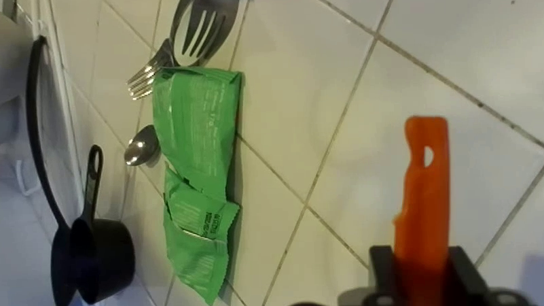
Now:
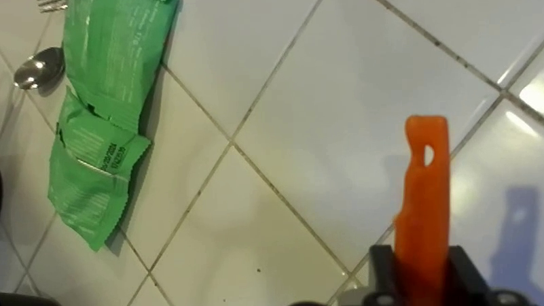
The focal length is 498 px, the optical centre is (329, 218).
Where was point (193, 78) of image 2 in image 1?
[265, 147]
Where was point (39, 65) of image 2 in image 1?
[140, 145]
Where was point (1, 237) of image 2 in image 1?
[139, 285]
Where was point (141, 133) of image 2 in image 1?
[230, 200]
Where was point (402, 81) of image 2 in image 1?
[451, 144]
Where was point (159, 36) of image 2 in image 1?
[230, 112]
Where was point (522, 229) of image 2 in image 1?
out of view
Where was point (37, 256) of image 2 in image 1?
[168, 303]
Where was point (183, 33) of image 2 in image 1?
[250, 106]
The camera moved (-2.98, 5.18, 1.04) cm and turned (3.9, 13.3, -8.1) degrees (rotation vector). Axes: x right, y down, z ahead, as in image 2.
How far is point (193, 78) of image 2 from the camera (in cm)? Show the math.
Match in image 1: (265, 147)
Lens distortion: small
Corrected for the turn = (265, 147) rotated by (-3.9, -13.3, 8.1) degrees = (152, 161)
Shift in y = 161 - 78 = 83 px
Pixels from centre = 161 - 218 = -57 px
Depth = (focal length * move down - pixels from centre * move ahead) / shift = (498 * 5.18 - (-57) * 1.04) / 83 = (2579.64 - (-59.28)) / 83 = 2638.92 / 83 = 31.8 cm
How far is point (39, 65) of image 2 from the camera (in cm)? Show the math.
Match in image 1: (140, 145)
Lens distortion: small
Corrected for the turn = (140, 145) rotated by (-3.9, -13.3, 8.1) degrees = (7, 135)
Shift in y = 135 - 65 = 70 px
Pixels from centre = 135 - 218 = -83 px
Depth = (focal length * move down - pixels from centre * move ahead) / shift = (498 * 5.18 - (-83) * 1.04) / 70 = (2579.64 - (-86.32)) / 70 = 2665.96 / 70 = 38.1 cm
